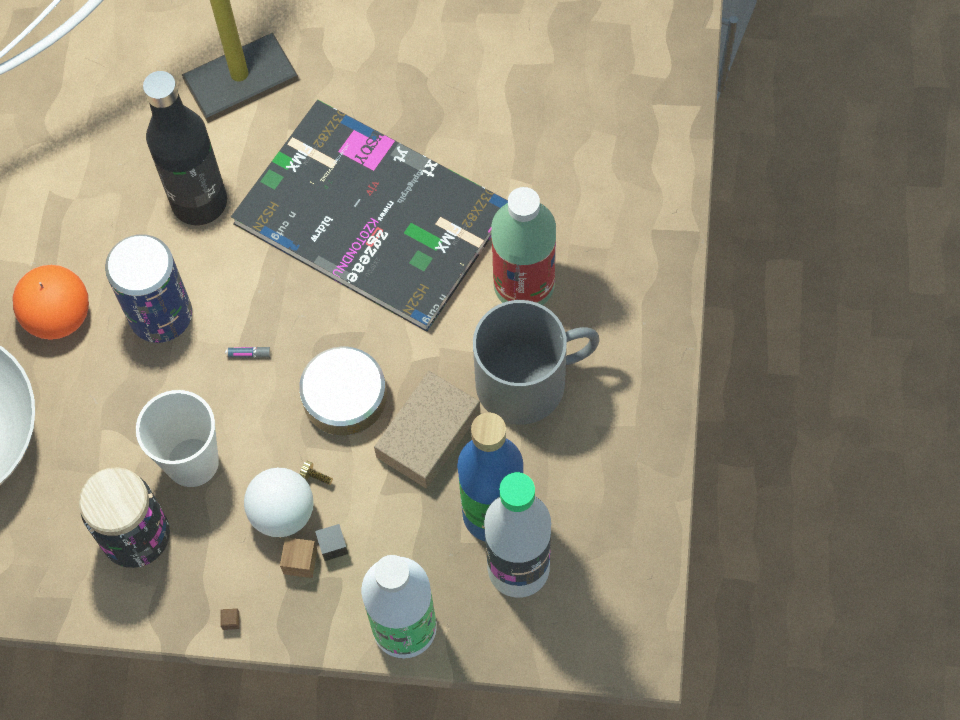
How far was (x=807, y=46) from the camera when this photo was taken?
2863mm

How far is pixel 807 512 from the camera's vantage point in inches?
101.20

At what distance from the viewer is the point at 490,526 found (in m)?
1.66

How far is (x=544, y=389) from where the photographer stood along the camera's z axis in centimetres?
179.1

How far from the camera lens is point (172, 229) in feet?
6.41

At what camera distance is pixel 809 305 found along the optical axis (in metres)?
2.69

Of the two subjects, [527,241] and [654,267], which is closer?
[527,241]

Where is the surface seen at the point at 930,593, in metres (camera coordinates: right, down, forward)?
(0.609, 0.316, 2.522)

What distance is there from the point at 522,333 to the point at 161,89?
42.6 centimetres

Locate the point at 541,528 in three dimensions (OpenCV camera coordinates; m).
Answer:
(0.054, 0.149, 1.653)

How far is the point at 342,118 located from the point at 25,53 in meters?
0.35

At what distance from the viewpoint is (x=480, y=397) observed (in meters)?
1.85

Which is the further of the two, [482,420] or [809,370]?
[809,370]

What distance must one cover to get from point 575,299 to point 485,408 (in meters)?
0.15

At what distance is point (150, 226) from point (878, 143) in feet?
4.18

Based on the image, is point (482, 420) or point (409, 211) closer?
point (482, 420)

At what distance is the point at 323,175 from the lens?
1955 mm

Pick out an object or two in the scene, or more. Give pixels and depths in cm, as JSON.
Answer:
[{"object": "bottle", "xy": [524, 249], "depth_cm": 178.7}, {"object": "battery", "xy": [247, 352], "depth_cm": 188.6}]
